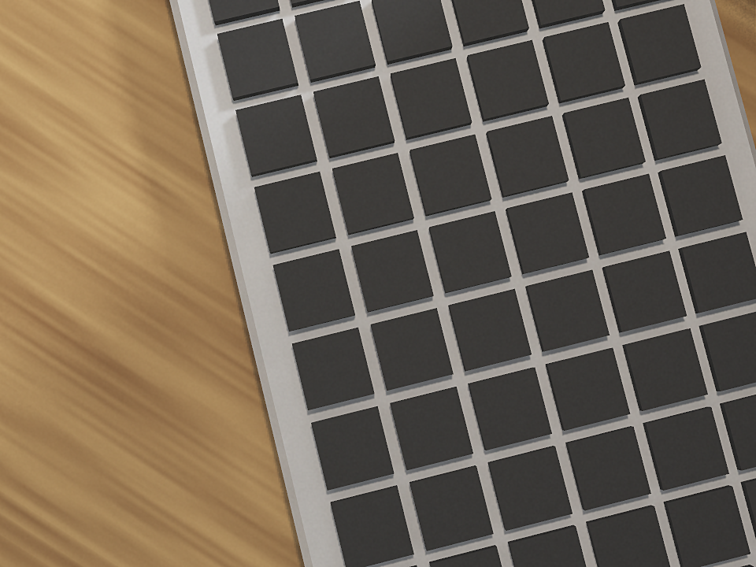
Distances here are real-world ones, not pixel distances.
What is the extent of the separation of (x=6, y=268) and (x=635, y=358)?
155 millimetres

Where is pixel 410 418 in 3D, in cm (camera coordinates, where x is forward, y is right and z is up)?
(26.4, 0.8, -3.1)

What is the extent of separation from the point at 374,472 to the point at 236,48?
10.5 centimetres

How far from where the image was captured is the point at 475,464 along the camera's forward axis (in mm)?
267

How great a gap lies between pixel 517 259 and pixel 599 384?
35 mm

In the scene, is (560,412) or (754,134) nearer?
(560,412)

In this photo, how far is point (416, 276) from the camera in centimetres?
26.7

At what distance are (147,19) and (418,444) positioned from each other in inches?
4.99

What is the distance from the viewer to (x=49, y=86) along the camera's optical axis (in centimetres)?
28.5

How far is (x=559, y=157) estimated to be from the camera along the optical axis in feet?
0.885

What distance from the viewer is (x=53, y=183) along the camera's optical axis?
0.283 metres

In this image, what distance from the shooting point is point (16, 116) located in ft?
0.934

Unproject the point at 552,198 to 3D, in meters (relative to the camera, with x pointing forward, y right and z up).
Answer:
(0.269, 0.041, 0.020)

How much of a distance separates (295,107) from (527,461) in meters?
0.099

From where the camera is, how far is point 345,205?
0.268 meters

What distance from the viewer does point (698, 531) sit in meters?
0.264

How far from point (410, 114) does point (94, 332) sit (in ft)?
0.311

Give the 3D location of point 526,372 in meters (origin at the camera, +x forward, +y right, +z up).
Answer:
(0.266, 0.035, -0.021)

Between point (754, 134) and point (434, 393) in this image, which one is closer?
point (434, 393)

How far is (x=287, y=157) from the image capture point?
0.268 metres
